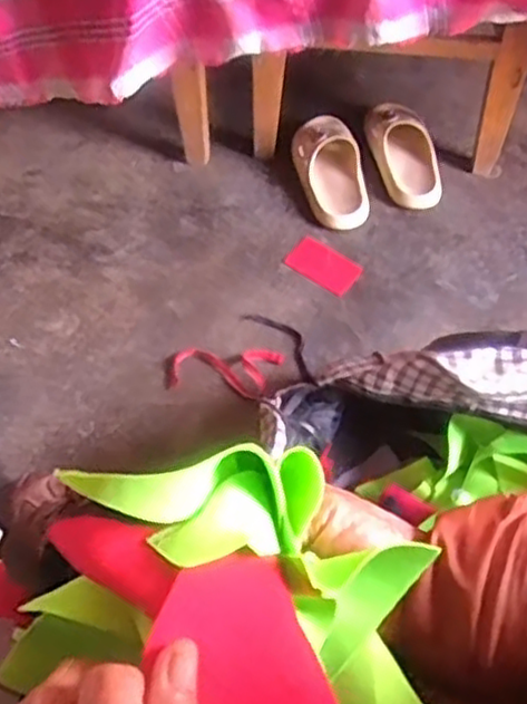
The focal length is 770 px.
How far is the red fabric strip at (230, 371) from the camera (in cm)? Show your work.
Endpoints: (165, 362), (266, 378)
True size ≈ 12.7 cm
Size in pixels = √((266 − 165)² + (378 − 362)²) = 102 px
Distance from the camera = focal length × true size / size in pixels = 770 × 12.7 / 102 = 95.9 cm
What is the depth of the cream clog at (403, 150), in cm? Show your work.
Endpoints: (383, 102), (427, 210)
True size ≈ 17.9 cm
Size in pixels = √((427 − 383)² + (210 − 102)²) = 117 px
Distance from the camera = focal length × true size / size in pixels = 770 × 17.9 / 117 = 117.8 cm
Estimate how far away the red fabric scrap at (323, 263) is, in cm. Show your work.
Endpoints: (293, 247), (354, 284)
True size ≈ 10.0 cm
Size in pixels = √((354 − 293)² + (284 − 247)²) = 71 px
Distance from the camera = focal length × true size / size in pixels = 770 × 10.0 / 71 = 108.5 cm
